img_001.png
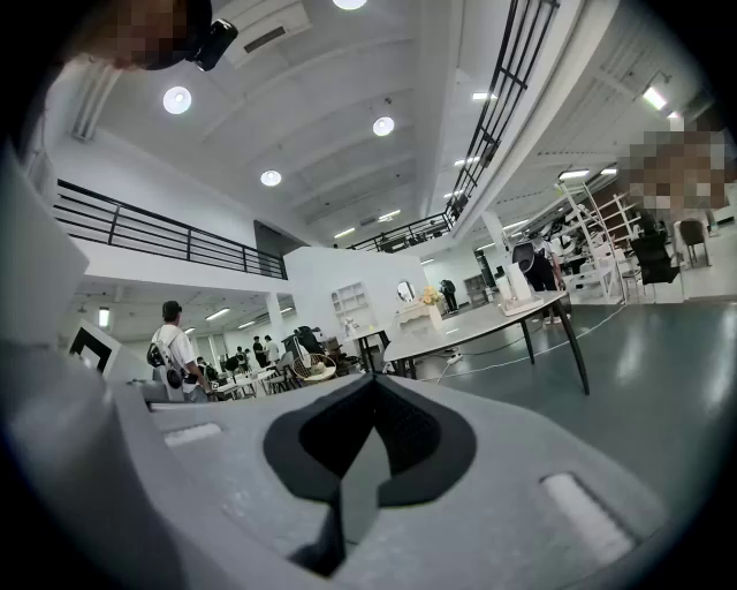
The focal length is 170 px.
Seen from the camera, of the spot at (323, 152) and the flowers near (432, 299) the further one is the spot at (323, 152).
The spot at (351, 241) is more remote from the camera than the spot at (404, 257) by 5.04 m.
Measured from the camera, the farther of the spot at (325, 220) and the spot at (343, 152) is the spot at (325, 220).
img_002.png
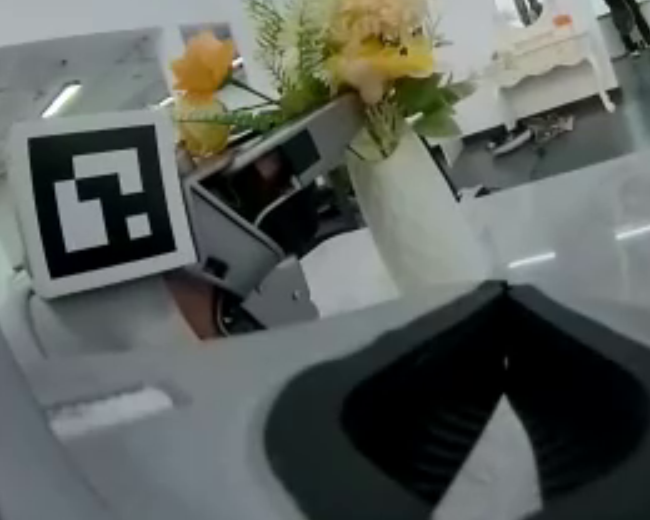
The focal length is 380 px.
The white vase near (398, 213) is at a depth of 0.29 m.
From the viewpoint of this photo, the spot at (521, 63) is 2.64 m away.
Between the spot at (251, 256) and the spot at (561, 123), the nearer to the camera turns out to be the spot at (251, 256).
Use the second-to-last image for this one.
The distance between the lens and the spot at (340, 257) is 5.05 m.
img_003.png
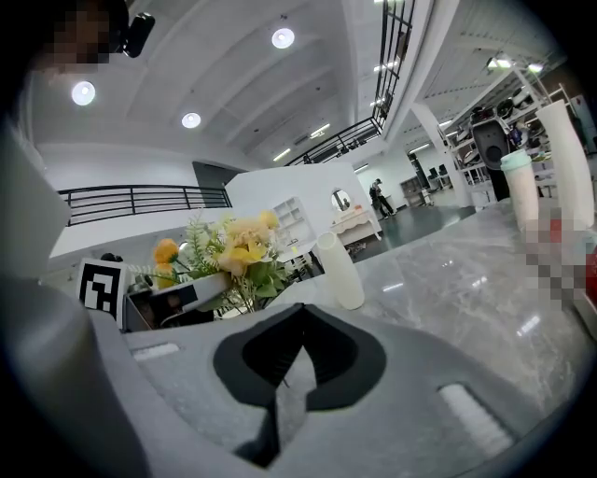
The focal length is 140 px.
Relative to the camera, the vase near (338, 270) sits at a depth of 0.33 m.
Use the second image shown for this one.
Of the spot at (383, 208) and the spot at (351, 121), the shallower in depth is the spot at (351, 121).
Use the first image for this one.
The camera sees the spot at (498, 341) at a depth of 2.30 m.
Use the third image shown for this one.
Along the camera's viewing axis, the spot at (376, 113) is 4.08 m out.
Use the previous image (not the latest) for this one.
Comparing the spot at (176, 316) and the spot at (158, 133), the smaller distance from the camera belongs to the spot at (158, 133).
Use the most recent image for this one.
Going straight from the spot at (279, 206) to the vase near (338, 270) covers 3.92 m.
